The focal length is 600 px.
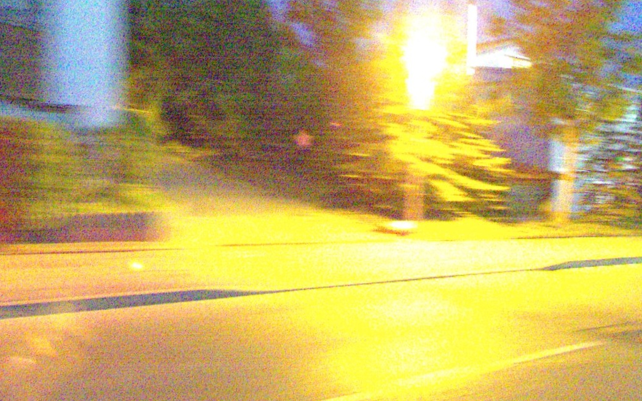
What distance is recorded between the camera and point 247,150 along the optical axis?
22.0 metres

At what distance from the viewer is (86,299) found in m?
6.76

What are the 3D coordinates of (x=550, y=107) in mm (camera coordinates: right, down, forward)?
(6482, -2566, 18326)

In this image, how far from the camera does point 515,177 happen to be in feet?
62.8

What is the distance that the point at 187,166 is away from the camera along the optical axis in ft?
75.8

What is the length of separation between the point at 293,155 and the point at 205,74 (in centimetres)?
508

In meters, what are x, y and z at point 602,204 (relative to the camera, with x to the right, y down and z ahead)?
(8.31, 0.10, 19.40)

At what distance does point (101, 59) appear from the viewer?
11.8 meters

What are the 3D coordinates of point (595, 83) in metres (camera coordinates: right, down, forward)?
(8.08, -3.35, 19.27)

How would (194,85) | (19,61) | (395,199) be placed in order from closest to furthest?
(19,61) < (395,199) < (194,85)

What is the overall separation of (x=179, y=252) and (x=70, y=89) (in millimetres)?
4167

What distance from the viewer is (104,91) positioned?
1188 cm

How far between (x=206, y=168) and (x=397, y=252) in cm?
1194

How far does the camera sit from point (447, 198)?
1579cm

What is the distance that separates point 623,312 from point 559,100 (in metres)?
10.9

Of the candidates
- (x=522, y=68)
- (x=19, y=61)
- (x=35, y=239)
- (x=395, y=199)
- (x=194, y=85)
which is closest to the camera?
(x=35, y=239)

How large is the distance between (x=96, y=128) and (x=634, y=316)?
8915 millimetres

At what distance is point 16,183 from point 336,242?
6.48 meters

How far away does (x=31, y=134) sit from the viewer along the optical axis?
852 cm

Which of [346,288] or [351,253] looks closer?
[346,288]

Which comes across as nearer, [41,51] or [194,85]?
[41,51]

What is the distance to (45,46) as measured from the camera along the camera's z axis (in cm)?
1104

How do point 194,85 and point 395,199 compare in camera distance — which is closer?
point 395,199
